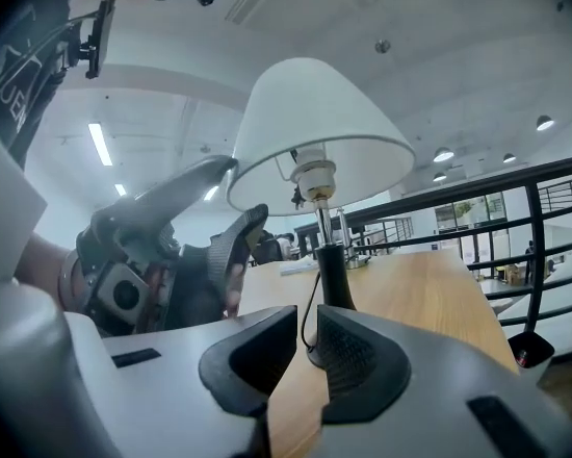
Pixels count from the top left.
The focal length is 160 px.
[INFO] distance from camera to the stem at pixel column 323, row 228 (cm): 17.1
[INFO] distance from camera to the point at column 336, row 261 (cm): 16.5
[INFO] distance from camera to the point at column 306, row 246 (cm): 135.0
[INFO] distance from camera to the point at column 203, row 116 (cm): 245.4
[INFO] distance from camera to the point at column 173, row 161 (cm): 355.8
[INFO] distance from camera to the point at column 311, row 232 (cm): 125.2
